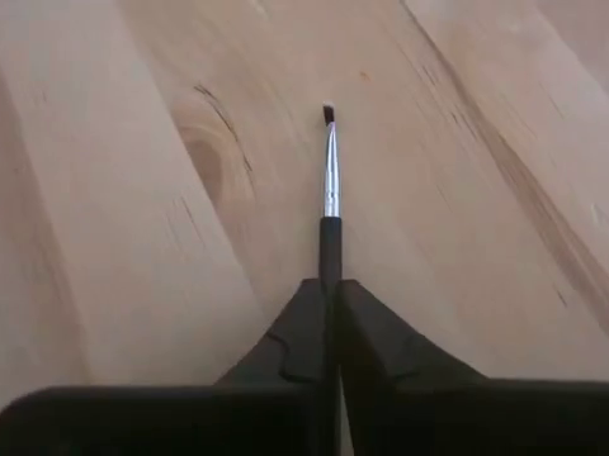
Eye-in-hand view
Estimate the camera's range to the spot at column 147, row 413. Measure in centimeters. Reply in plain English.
The camera sees the spot at column 147, row 413 at a depth of 3.5 cm.
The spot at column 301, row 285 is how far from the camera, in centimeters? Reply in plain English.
The spot at column 301, row 285 sits 10.2 cm from the camera.
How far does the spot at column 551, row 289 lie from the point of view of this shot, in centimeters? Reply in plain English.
Looking through the camera, the spot at column 551, row 289 is about 11.3 cm away.
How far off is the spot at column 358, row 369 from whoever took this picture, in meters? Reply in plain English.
The spot at column 358, row 369 appears at a camera distance of 0.079 m.
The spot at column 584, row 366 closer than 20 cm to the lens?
yes
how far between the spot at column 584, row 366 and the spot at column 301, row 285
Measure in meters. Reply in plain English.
The segment joining the spot at column 584, row 366 and the spot at column 301, row 285 has a length of 0.077 m.
